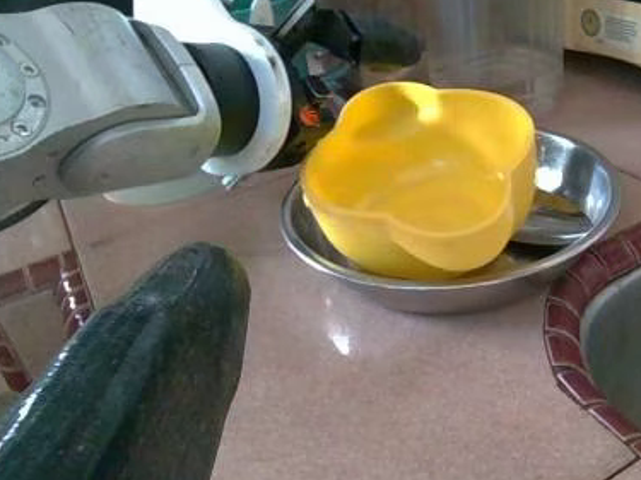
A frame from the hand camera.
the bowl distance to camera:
35.4 cm
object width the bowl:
10.5 cm
